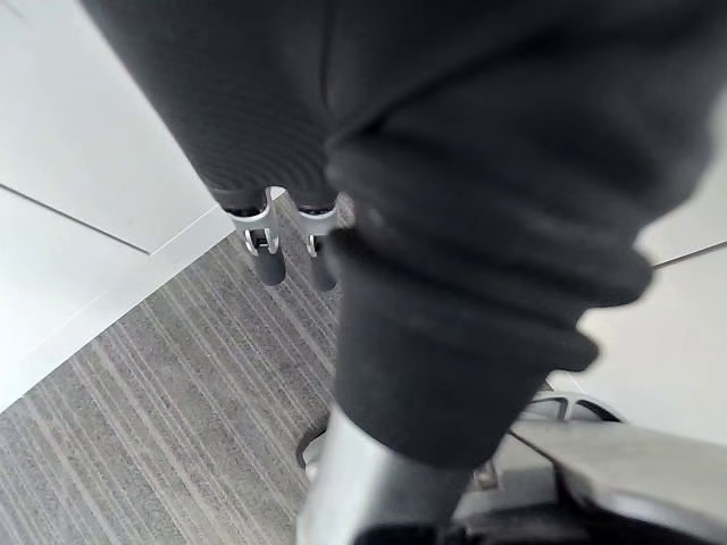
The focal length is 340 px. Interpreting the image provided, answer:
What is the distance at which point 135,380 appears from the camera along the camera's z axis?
1.844 feet

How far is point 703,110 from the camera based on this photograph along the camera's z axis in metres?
0.058

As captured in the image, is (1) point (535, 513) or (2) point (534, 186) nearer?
(2) point (534, 186)

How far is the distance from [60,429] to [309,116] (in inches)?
29.24

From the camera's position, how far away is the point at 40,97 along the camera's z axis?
262 millimetres

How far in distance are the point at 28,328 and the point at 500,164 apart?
71.2cm

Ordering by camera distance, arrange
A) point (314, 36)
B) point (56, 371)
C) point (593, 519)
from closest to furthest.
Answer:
point (314, 36)
point (593, 519)
point (56, 371)

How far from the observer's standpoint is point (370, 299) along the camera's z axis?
7.3 centimetres

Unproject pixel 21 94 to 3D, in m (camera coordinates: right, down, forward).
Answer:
(-0.264, -0.140, 0.250)

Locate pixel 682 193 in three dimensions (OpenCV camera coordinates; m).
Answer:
(0.059, -0.017, 0.067)

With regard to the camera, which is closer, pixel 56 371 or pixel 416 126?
pixel 416 126

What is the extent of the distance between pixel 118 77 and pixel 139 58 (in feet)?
1.051

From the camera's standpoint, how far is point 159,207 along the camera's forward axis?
48.4cm

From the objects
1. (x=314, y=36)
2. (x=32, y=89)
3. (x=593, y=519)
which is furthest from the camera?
(x=32, y=89)

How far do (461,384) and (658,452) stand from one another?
2.55 inches

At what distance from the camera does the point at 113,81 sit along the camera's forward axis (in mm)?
291

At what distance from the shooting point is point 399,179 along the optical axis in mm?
66

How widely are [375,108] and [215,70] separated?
0.099ft

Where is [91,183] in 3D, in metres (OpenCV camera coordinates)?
(-0.305, -0.107, 0.368)

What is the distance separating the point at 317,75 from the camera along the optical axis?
0.204 ft

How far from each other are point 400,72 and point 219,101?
0.124ft

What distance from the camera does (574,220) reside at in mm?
64

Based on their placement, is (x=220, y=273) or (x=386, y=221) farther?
(x=220, y=273)
